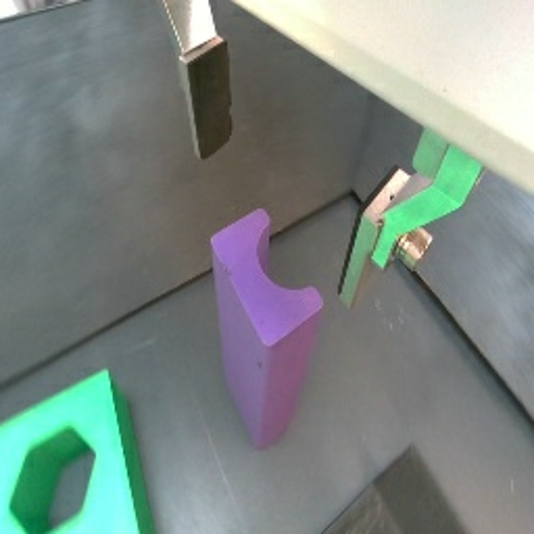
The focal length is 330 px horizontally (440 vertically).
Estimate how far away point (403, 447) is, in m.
0.277
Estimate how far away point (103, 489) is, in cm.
21.1
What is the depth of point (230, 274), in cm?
16.9
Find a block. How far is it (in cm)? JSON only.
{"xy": [268, 328], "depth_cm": 15.6}
